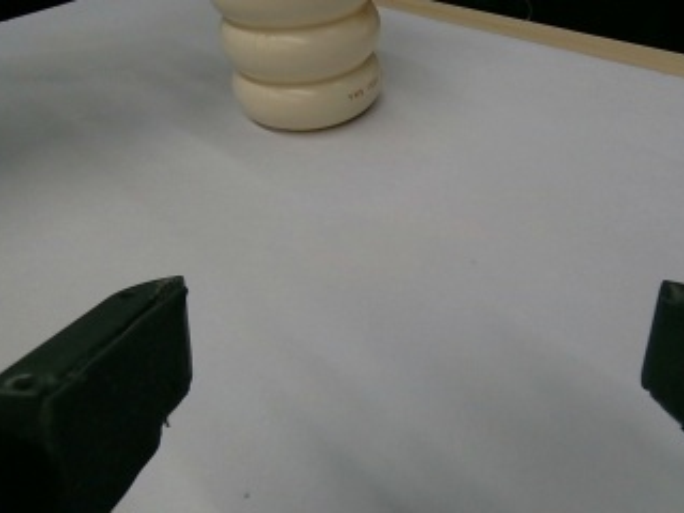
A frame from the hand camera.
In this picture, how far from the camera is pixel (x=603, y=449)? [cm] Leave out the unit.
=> 14.7
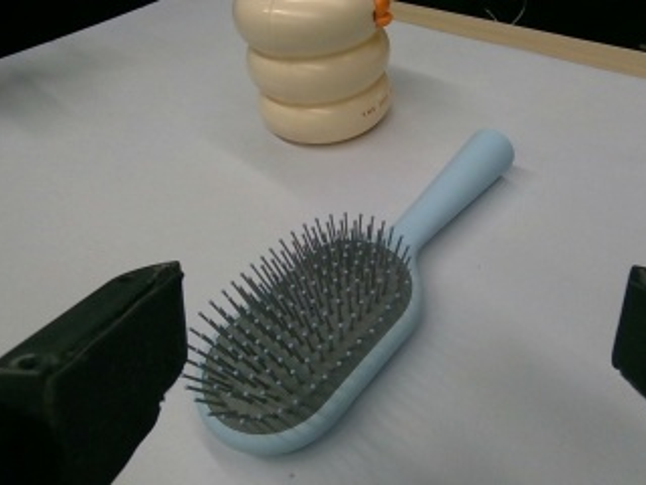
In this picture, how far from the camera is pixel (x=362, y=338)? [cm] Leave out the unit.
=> 18.5
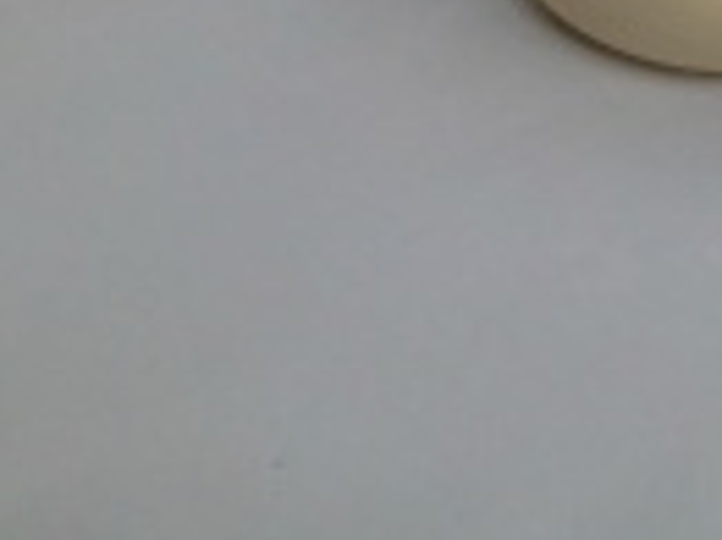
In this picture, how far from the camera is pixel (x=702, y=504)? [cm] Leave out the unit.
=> 22.6
